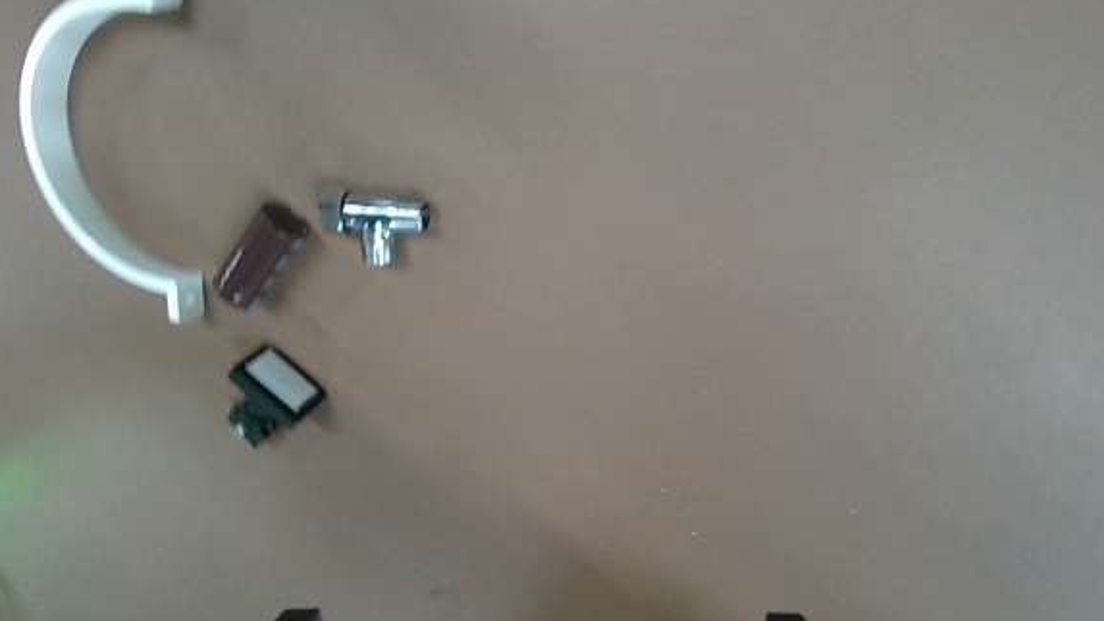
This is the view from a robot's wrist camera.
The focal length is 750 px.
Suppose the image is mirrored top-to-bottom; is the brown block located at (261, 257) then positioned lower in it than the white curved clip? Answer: No
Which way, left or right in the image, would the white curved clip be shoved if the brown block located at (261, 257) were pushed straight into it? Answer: Left
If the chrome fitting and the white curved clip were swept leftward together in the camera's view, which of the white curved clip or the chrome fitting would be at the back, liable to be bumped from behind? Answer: The chrome fitting
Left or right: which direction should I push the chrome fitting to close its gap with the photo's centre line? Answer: Right
